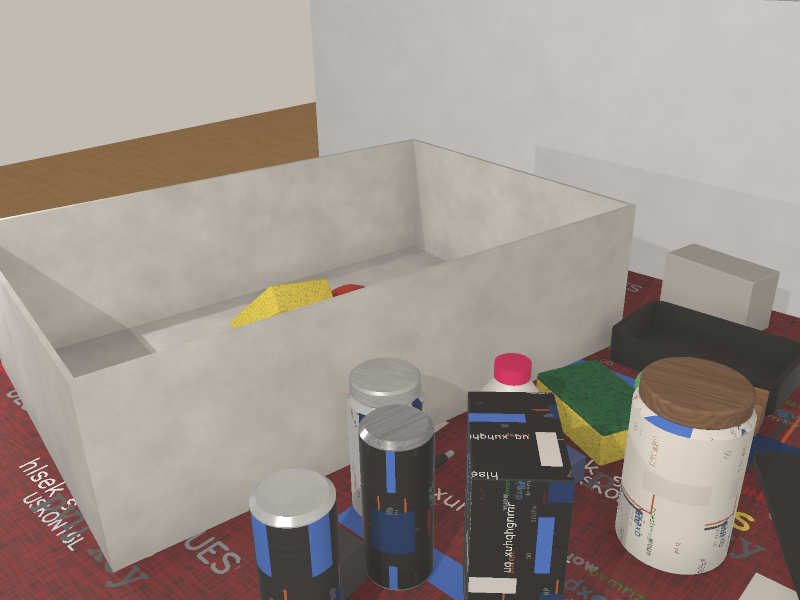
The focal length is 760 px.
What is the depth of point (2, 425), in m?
0.77
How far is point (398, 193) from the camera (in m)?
1.13
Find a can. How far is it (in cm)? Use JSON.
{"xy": [397, 495], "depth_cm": 52.0}
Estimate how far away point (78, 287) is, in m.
0.89
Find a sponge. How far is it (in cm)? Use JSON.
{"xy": [591, 407], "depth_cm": 70.8}
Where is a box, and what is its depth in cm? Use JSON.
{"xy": [516, 498], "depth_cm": 42.6}
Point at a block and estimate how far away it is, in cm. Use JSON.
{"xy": [720, 285], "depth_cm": 90.3}
